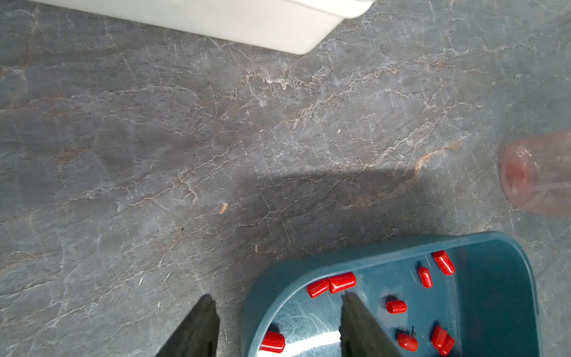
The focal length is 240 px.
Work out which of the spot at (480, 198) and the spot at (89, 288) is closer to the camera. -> The spot at (89, 288) sits closer.
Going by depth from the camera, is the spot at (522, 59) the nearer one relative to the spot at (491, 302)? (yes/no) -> No
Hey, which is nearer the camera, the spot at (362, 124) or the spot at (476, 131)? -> Should be the spot at (362, 124).
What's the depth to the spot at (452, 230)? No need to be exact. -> I'd say 27 cm.
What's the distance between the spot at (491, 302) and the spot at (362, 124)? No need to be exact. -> About 20 cm apart.
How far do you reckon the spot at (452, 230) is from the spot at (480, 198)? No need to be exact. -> I get 6 cm.
